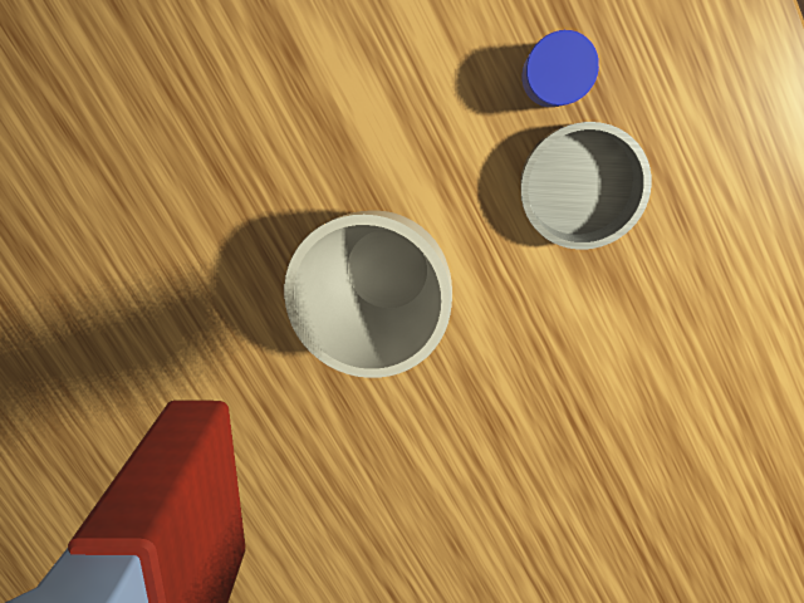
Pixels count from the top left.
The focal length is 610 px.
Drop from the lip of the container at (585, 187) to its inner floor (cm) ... 2 centimeters
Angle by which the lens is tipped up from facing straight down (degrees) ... 18°
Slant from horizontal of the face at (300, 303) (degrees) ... 87°
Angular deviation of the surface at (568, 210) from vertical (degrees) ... 90°
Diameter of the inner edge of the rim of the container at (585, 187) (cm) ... 5 centimeters
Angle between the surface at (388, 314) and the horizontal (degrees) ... 66°
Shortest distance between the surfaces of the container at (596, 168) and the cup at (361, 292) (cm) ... 4 centimeters
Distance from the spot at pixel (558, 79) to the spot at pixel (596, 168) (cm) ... 5 centimeters
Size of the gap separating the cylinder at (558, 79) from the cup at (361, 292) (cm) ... 7 centimeters
